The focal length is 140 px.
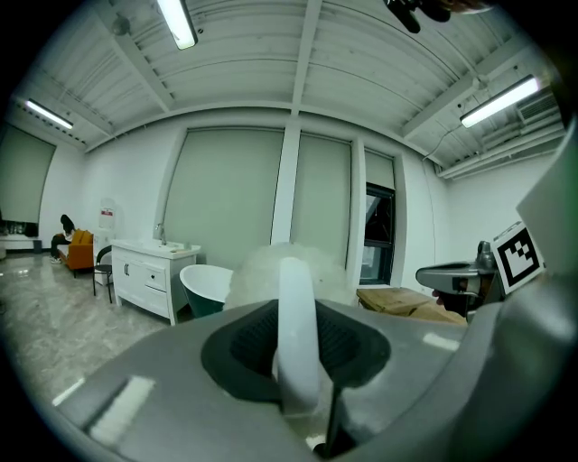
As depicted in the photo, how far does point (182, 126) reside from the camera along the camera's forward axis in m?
1.390

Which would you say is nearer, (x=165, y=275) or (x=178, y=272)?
(x=165, y=275)

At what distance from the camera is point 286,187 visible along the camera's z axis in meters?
1.487

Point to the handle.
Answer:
(296, 334)

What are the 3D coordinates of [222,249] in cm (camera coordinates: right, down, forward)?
(-80.8, 19.0, 151.6)

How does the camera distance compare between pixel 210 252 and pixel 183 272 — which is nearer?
pixel 183 272

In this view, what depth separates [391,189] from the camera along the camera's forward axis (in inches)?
70.15

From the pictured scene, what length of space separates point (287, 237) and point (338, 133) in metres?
1.580

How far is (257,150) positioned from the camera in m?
1.591

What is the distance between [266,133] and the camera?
1613mm

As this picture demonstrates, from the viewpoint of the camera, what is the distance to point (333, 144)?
1.691 metres

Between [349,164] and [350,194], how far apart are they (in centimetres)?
44.4

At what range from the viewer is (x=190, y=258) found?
1215 mm

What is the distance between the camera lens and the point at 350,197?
169.0 cm

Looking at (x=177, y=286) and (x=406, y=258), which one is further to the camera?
(x=406, y=258)

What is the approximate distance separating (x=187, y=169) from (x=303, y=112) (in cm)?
175.7

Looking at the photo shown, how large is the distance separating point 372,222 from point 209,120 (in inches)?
109.87

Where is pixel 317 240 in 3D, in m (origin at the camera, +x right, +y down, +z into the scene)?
(0.319, 0.085, 1.635)
